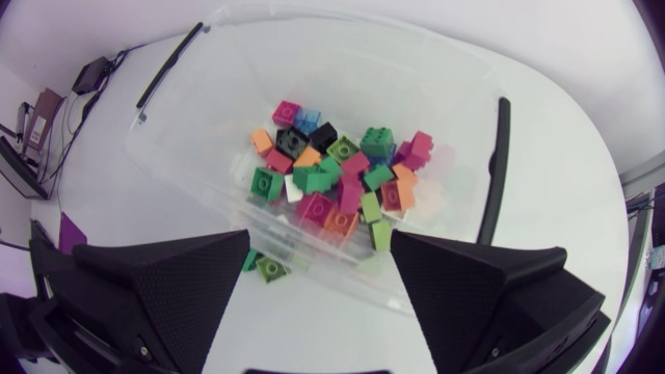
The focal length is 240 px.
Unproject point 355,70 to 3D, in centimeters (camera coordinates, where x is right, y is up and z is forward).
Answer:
(3.4, 11.1, 23.1)

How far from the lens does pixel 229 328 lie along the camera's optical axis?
0.857 feet

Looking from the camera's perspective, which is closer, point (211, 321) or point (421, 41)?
point (211, 321)

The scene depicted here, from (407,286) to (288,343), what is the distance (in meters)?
0.252

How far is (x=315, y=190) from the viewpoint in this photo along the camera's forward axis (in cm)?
25.1

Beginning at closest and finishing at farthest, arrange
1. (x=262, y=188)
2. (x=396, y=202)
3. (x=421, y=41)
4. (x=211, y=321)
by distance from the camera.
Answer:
(x=211, y=321) → (x=421, y=41) → (x=396, y=202) → (x=262, y=188)

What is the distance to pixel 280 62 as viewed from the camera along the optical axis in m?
0.260

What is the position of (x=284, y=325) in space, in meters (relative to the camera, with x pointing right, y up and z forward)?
(-0.050, -0.194, 0.258)

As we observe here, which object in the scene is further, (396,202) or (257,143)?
(257,143)

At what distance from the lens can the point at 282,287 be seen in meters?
0.273

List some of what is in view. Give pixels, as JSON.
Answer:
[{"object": "container", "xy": [436, 84]}]

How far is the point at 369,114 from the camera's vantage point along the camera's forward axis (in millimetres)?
279

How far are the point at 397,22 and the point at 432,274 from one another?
192 mm

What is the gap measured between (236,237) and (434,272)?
75mm

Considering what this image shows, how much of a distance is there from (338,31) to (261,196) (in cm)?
19.5

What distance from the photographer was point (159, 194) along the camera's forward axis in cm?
33.3

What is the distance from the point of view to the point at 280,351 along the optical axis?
0.246m

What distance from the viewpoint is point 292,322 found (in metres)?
0.258
